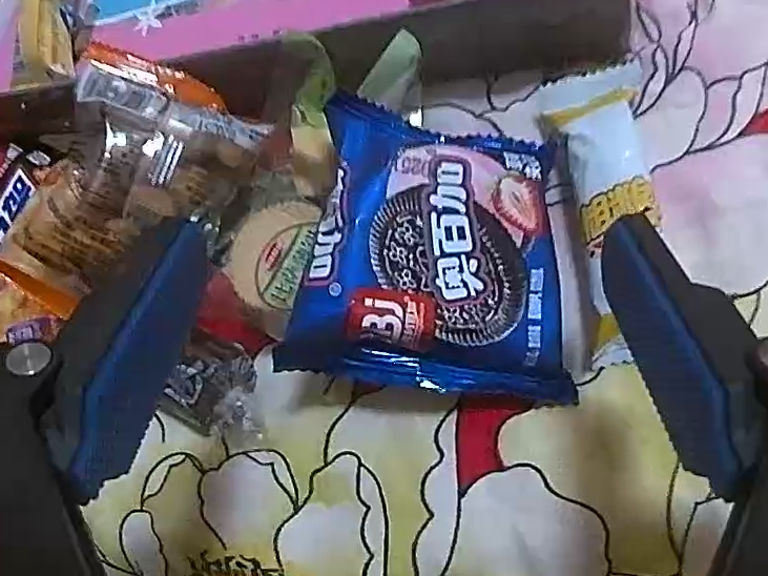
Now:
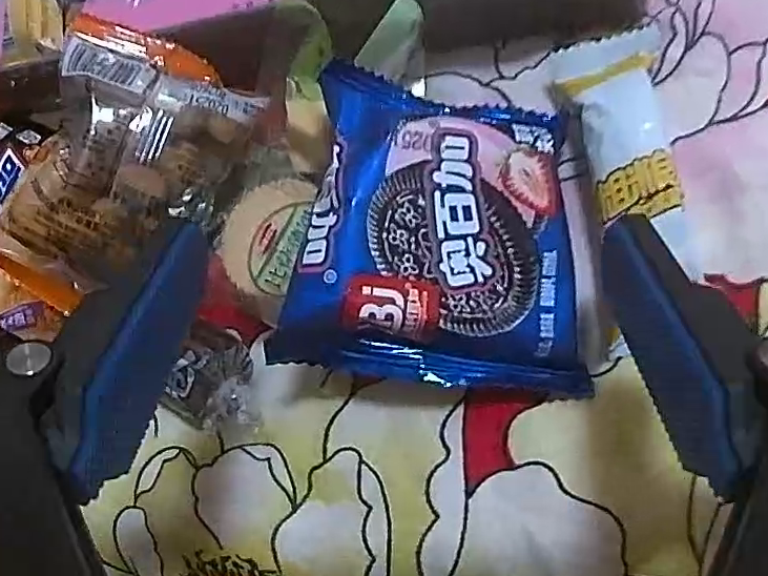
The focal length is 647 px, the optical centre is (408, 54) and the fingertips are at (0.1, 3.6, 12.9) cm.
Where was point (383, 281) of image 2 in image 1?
[383, 293]
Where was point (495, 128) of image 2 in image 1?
[487, 156]
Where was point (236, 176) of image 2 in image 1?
[243, 198]
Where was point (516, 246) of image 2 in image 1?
[506, 263]
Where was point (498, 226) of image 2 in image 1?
[489, 245]
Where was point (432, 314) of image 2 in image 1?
[428, 325]
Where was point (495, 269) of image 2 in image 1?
[486, 284]
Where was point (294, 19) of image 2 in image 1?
[300, 52]
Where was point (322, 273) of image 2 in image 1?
[327, 286]
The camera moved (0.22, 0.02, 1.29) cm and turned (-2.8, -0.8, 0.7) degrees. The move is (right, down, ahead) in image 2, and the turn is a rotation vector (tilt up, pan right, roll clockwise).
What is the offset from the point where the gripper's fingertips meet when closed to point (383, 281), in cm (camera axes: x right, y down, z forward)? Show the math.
Same point in image 1: (383, 293)
Lens distortion: too large to triangulate
Estimated depth ≈ 12.7 cm
Right of the camera ≈ -0.5 cm
Down from the camera ≈ 4.7 cm
From the fingertips = (right, down, depth) - fingertips = (-0.5, 4.7, 12.7) - (0.1, 3.6, 12.9) = (-0.6, 1.1, -0.2) cm
Is that point where the fingertips would close? yes
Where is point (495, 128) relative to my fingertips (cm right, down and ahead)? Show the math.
Same point in image 1: (487, 156)
Lens distortion: small
With the camera's turn undone = (487, 156) rotated by (2.8, 0.8, -0.7) degrees = (497, 123)
Shift in y = 123 - 128 = -5 px, too small to triangulate
Estimated depth ≈ 14.9 cm
Right of the camera = (x - centre x) · depth / focal length = (495 - 408) · 14.9 / 647 = 2.0 cm
Down from the camera = (y - centre y) · depth / focal length = (128 - 54) · 14.9 / 647 = 1.7 cm
From the fingertips = (right, down, depth) - fingertips = (2.0, 1.7, 14.9) - (0.1, 3.6, 12.9) = (1.9, -1.9, 2.0) cm
Is that point where the fingertips would close? no
